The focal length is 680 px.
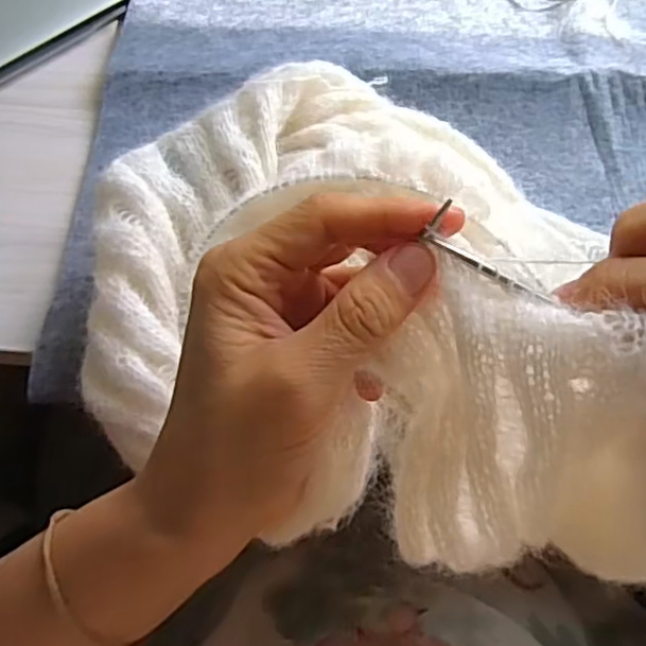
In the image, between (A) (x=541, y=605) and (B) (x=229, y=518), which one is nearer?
(B) (x=229, y=518)

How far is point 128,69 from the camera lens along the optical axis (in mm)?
395

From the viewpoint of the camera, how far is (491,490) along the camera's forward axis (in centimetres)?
21.5

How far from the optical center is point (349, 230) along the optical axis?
0.20 metres

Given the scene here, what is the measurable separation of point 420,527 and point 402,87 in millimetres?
259

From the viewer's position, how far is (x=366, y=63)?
39.6 centimetres

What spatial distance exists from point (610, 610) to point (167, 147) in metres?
0.39

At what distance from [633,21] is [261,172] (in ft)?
1.02

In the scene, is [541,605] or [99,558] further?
[541,605]

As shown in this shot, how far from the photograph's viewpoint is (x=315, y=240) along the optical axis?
0.20 metres

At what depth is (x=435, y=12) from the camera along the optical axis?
0.45 metres

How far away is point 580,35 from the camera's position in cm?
43.3

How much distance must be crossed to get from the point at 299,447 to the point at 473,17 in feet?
1.20

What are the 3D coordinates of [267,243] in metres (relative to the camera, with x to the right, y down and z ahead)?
(-0.017, -0.025, 0.203)

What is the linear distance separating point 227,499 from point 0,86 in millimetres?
326

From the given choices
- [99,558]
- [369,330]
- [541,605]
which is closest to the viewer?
[369,330]

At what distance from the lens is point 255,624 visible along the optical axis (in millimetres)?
407

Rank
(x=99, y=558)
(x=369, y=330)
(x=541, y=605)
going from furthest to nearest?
(x=541, y=605)
(x=99, y=558)
(x=369, y=330)

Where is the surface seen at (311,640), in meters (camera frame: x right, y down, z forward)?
(-0.006, 0.163, 0.406)

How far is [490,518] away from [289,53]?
299mm

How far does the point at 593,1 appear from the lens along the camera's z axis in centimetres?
44.6

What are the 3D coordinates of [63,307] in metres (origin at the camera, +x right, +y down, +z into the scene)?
(-0.125, -0.011, 0.332)

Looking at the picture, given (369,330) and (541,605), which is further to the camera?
(541,605)
